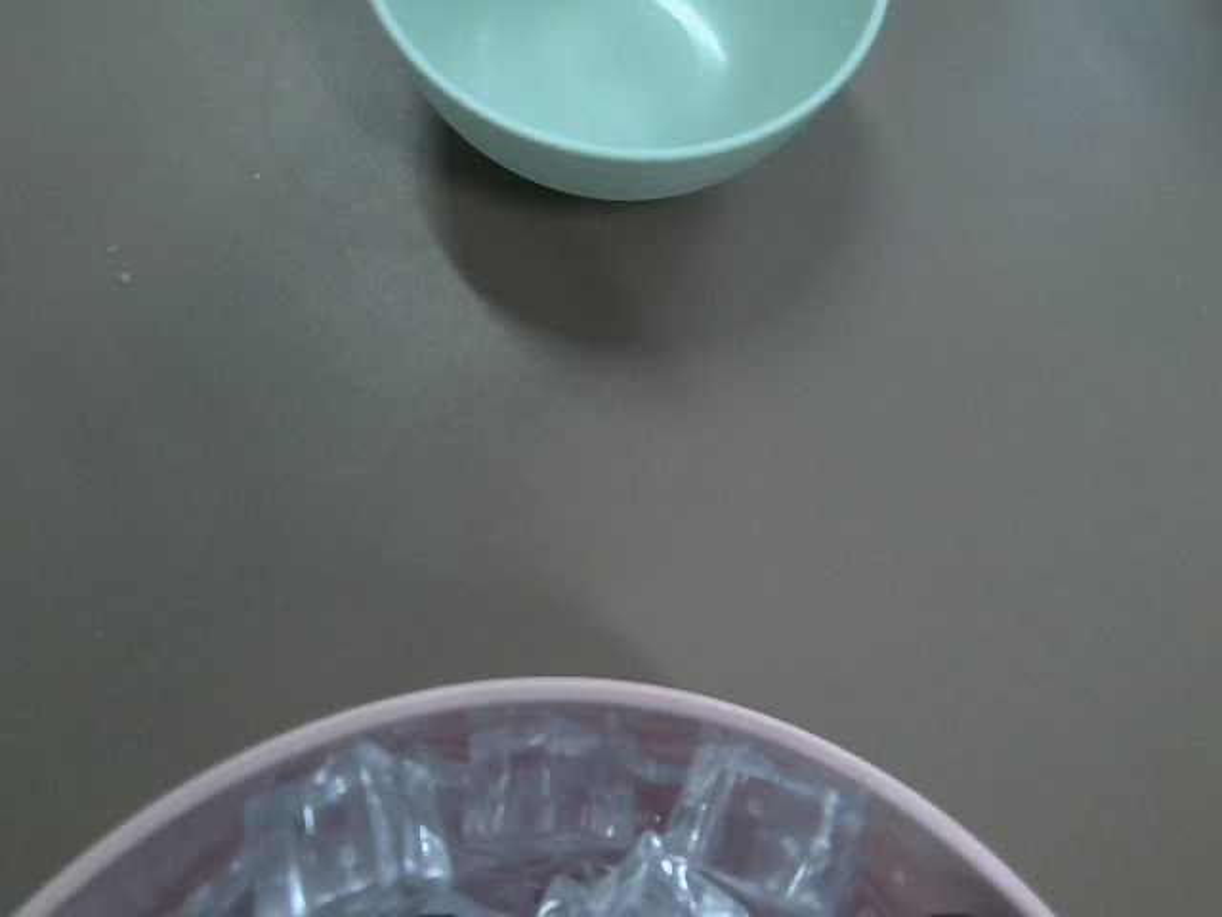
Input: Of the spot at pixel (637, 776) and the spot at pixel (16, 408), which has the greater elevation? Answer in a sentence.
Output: Of the spot at pixel (637, 776) and the spot at pixel (16, 408), the spot at pixel (637, 776) is higher.
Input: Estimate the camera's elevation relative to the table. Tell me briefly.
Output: The camera is 23.5 cm above the table.
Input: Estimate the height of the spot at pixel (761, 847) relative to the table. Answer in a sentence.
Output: Relative to the table, the height of the spot at pixel (761, 847) is 7.3 cm.
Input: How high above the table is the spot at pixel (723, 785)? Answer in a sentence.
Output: Measured up from the table, the spot at pixel (723, 785) is at 7.6 cm.
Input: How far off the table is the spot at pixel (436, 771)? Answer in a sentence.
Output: Relative to the table, the height of the spot at pixel (436, 771) is 7.7 cm.
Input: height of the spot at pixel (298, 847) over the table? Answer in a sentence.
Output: Relative to the table, the height of the spot at pixel (298, 847) is 7.6 cm.
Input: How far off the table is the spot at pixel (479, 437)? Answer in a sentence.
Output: Measured up from the table, the spot at pixel (479, 437) is at 0.0 cm.
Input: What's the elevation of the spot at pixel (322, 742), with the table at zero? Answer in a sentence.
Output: Relative to the table, the height of the spot at pixel (322, 742) is 8.7 cm.
